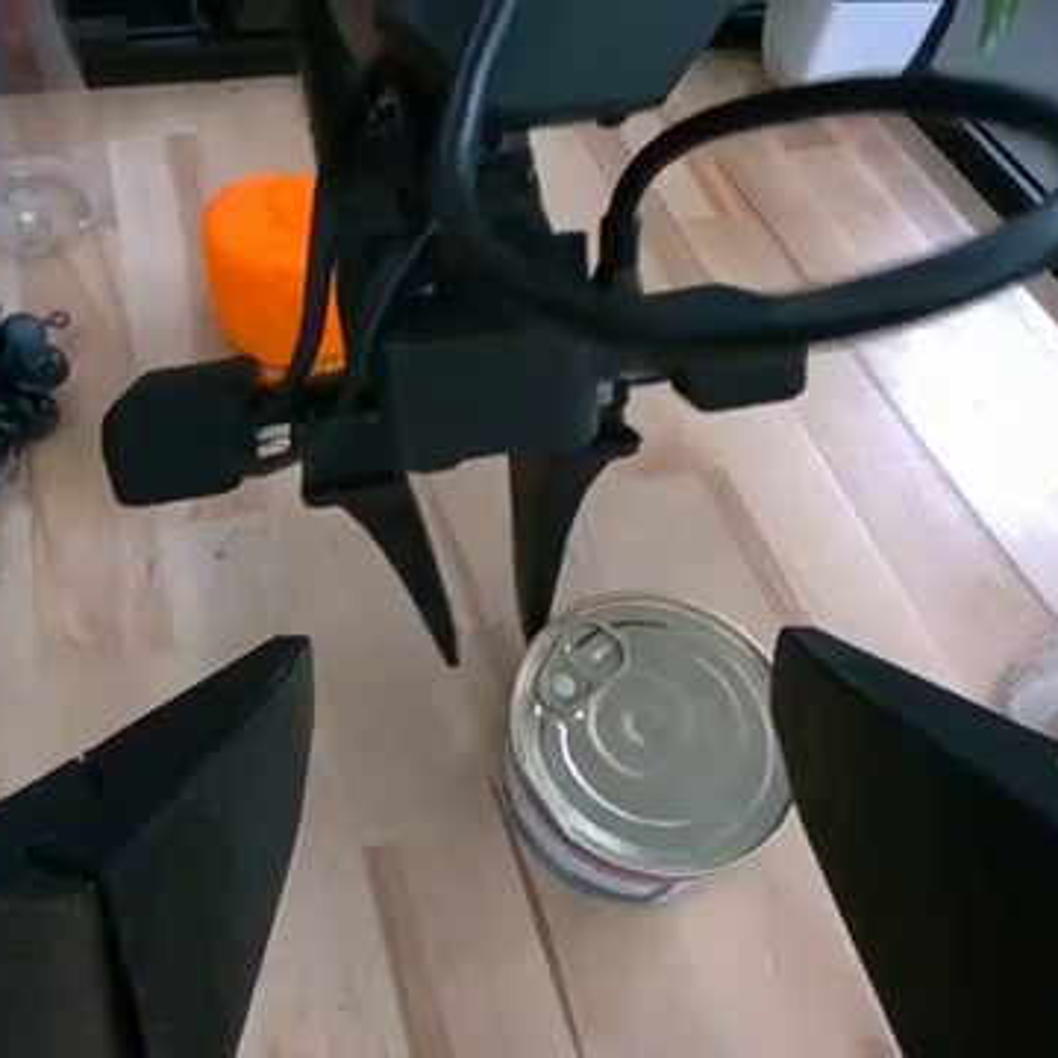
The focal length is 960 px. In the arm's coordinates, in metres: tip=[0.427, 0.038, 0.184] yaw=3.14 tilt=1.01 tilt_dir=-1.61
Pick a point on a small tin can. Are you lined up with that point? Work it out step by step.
Small tin can: pixel (645, 792)
Spot straight below the gripper: (477, 1006)
Gap right in the picture: about 0.042 m
Gap up in the picture: about 0.044 m
Picture right, in the arm's axes = (cos(yaw), sin(yaw)) = (cos(3.14), sin(3.14)) = (-1.000, 0.002)
Picture up, in the arm's axes = (-sin(yaw), cos(yaw)) = (-0.002, -1.000)
Move = gap right * picture right + gap up * picture up = 0.042 * (-1.000, 0.002) + 0.044 * (-0.002, -1.000) = (-0.042, -0.044) m
Goal = tip + move = (0.427, 0.038) + (-0.042, -0.044) = (0.385, -0.006) m
Length of the move = sqrt((-0.042)^2 + (-0.044)^2) = 0.061 m
Lined up (within 0.02 m)? 0.061 >= 0.02, so no
